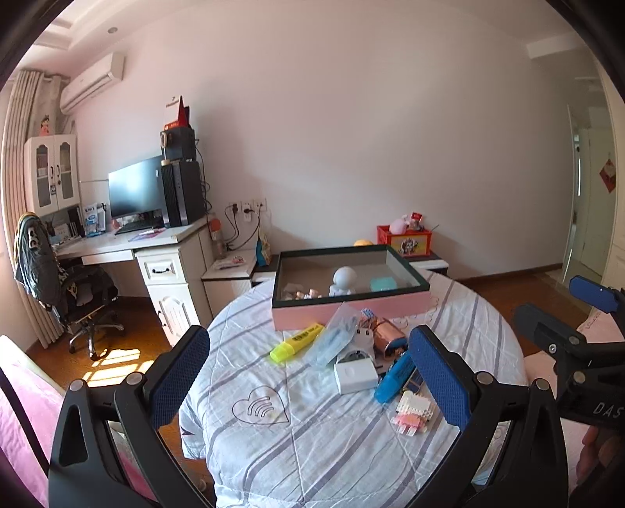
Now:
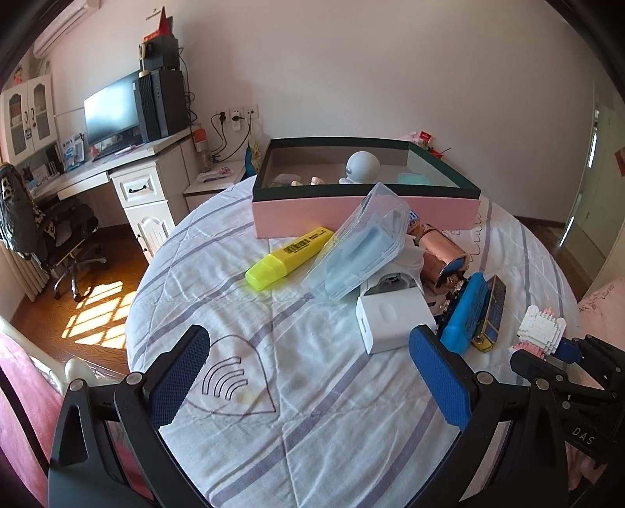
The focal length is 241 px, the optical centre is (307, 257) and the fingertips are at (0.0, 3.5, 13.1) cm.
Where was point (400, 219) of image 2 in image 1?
[356, 321]
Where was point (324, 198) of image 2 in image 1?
[317, 305]
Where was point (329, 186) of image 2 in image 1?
[320, 298]
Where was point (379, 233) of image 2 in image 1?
[342, 330]
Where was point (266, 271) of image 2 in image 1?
[282, 351]
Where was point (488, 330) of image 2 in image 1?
[410, 385]
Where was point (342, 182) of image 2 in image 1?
[331, 291]
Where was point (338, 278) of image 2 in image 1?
[323, 355]
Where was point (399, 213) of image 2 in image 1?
[356, 318]
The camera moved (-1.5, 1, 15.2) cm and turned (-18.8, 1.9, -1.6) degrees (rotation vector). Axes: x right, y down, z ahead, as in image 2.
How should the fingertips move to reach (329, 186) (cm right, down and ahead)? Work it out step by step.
Match in image 1: (320, 298)
Lens distortion: too large to triangulate
Depth by eye ≈ 23.5 cm
Right of the camera ≈ 2.2 cm
Down from the camera ≈ -7.2 cm
From the fingertips = (right, down, depth) − fingertips = (2.2, -7.2, 23.5) − (0.0, 3.5, 13.1) = (2.2, -10.7, 10.4) cm
Between the fingers? no
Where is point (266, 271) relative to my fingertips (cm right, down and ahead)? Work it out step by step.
Match in image 1: (282, 351)
Lens distortion: small
With the camera's turn undone = (282, 351) rotated by (18.8, -1.9, 1.6) degrees = (274, 267)
Shift in x = 274 − 266 = 8 px, too small to triangulate
Depth by eye ≈ 20.3 cm
Right of the camera = (x − centre x) × depth / focal length = (266 − 307) × 20.3 / 241 = -3.5 cm
Down from the camera = (y − centre y) × depth / focal length = (271 − 257) × 20.3 / 241 = 1.2 cm
From the fingertips = (right, down, depth) − fingertips = (-3.5, 1.2, 20.3) − (0.0, 3.5, 13.1) = (-3.5, -2.3, 7.2) cm
Between the fingers? no
